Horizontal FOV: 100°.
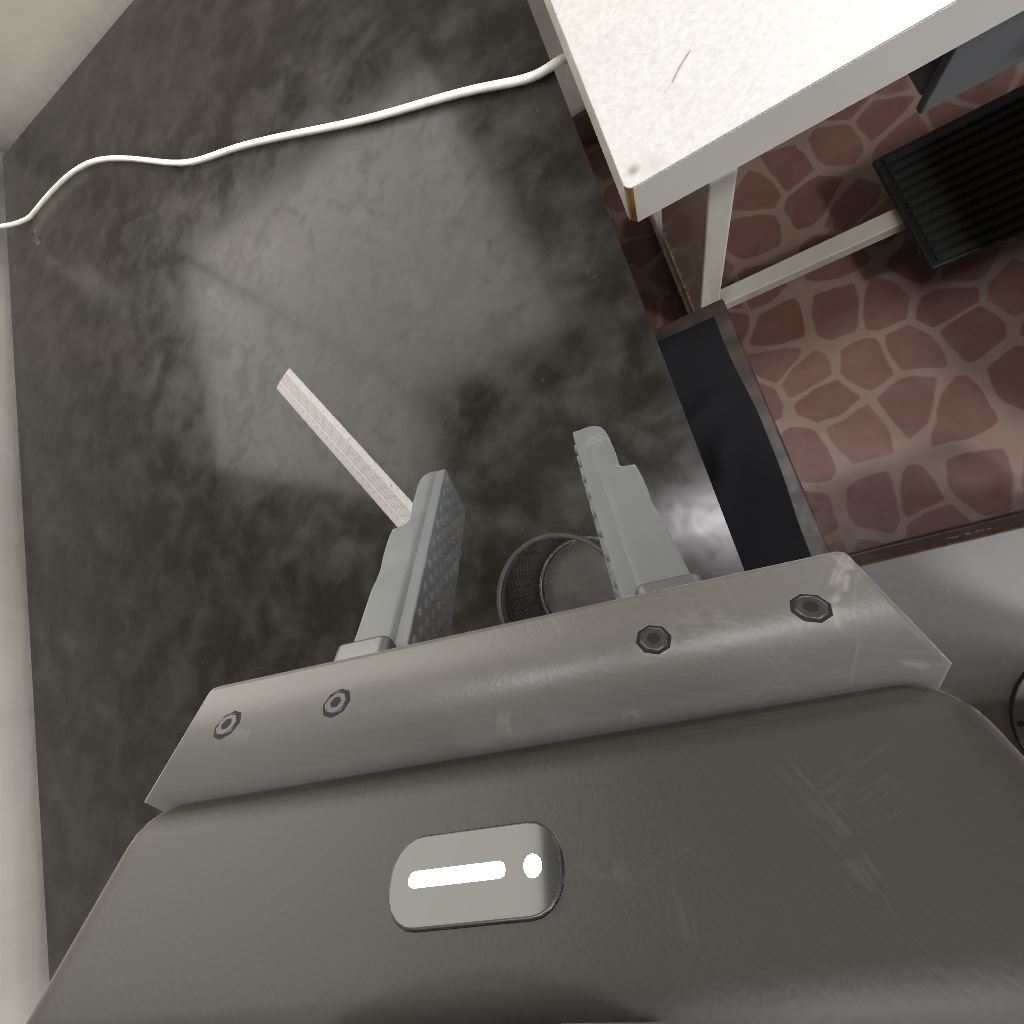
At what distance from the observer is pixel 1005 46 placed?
11.74 inches

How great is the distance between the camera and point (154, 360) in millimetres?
595

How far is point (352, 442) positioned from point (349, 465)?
24 millimetres

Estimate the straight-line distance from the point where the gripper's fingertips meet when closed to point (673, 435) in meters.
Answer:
0.22

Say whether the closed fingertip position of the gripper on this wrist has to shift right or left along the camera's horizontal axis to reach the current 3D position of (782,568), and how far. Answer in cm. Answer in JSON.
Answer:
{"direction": "right", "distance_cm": 3.8}

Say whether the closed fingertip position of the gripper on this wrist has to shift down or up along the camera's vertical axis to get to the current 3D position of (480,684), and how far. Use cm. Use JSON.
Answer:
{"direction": "down", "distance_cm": 3.9}

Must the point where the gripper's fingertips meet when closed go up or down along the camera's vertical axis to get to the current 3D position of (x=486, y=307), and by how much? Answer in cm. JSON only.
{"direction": "up", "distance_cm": 17.9}

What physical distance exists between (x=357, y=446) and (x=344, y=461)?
0.02 m

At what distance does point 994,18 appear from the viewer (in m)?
0.27

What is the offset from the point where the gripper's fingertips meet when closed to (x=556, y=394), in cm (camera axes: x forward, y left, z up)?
(21.7, -3.7, 8.8)

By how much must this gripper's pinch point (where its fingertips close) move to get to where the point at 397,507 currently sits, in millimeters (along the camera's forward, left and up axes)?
(267, 114, -9)

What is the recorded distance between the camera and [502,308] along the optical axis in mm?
397

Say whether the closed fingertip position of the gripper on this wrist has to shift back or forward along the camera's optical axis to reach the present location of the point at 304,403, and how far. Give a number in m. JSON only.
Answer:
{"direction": "forward", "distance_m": 0.325}

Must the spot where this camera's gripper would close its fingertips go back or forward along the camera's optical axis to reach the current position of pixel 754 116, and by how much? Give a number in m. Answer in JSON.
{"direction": "forward", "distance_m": 0.130}

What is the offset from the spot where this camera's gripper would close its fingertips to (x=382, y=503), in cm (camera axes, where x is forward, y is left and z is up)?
(27.5, 13.1, -0.5)

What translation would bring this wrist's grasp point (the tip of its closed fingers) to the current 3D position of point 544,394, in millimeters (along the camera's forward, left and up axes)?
(221, -27, 89)

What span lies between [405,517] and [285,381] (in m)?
0.23

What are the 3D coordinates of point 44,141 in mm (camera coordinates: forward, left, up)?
(773, 844, 669)

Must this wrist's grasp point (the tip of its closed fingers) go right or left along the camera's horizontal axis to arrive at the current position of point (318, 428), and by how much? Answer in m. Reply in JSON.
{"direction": "left", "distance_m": 0.213}

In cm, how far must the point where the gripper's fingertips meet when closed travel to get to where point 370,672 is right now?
9.5
